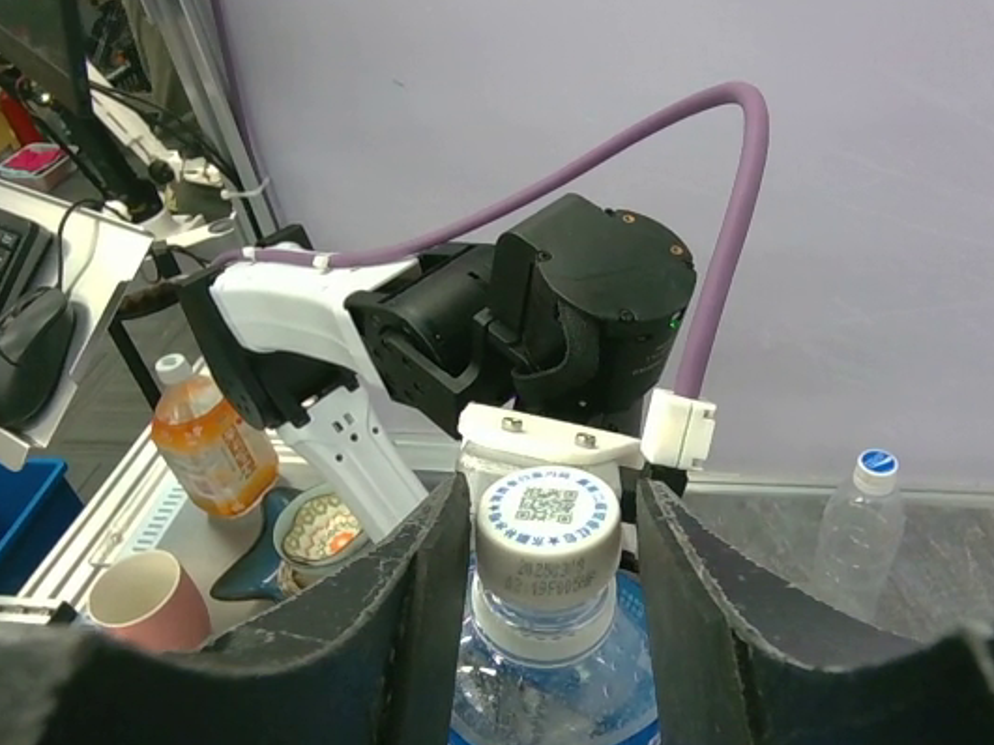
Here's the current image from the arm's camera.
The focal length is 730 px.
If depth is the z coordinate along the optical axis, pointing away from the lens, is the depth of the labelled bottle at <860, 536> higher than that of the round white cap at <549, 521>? yes
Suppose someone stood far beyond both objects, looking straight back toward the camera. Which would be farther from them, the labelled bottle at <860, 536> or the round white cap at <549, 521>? the round white cap
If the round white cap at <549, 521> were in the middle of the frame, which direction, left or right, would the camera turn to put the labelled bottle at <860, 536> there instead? right
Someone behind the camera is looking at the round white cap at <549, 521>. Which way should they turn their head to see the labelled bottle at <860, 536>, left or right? right
